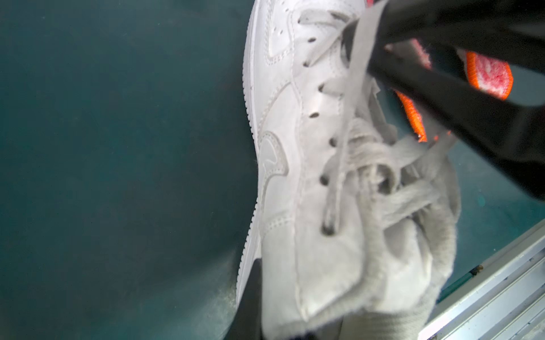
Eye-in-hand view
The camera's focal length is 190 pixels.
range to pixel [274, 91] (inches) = 4.0
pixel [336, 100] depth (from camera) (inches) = 3.2
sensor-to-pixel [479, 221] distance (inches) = 7.9
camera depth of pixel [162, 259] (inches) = 5.9
